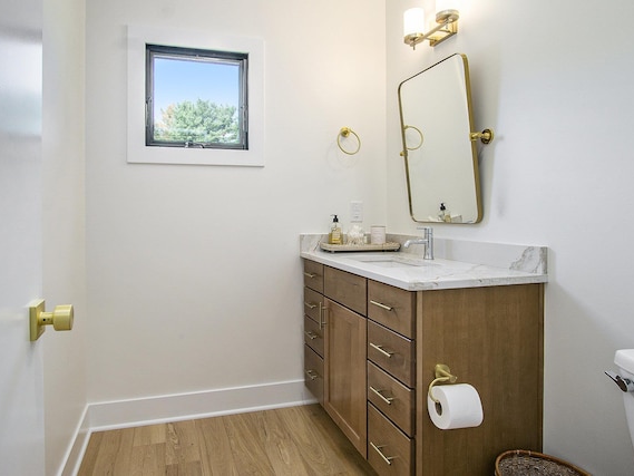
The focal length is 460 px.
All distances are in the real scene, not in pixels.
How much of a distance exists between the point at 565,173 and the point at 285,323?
1.70 metres

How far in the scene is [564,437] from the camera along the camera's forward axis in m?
1.54

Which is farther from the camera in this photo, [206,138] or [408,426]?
[206,138]

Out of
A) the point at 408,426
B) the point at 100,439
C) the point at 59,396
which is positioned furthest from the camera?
the point at 100,439

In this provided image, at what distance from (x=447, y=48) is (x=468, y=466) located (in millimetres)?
1821

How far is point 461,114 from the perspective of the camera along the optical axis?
1.99 m

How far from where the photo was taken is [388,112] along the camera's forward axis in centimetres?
283

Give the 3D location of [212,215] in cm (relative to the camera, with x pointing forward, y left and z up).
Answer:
(256, 58, 12)

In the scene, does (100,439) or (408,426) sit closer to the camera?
(408,426)

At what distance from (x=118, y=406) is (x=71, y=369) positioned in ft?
1.73

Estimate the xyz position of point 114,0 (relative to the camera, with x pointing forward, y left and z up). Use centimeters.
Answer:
(241, 105, 123)

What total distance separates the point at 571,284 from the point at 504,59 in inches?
36.7

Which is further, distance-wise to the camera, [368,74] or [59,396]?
[368,74]

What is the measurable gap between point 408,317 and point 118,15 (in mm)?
2146

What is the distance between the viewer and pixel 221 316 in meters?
2.59

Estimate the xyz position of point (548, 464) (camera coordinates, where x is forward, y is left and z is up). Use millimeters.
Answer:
(1491, -760, -741)

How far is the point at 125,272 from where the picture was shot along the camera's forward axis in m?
2.45

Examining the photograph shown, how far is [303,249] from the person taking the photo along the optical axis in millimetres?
2688

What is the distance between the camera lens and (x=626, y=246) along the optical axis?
4.34ft

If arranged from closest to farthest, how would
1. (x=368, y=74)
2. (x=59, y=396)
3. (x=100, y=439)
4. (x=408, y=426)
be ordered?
(x=408, y=426), (x=59, y=396), (x=100, y=439), (x=368, y=74)

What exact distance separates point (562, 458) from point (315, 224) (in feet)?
5.50

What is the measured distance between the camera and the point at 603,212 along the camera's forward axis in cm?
140

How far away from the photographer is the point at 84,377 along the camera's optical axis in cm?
235
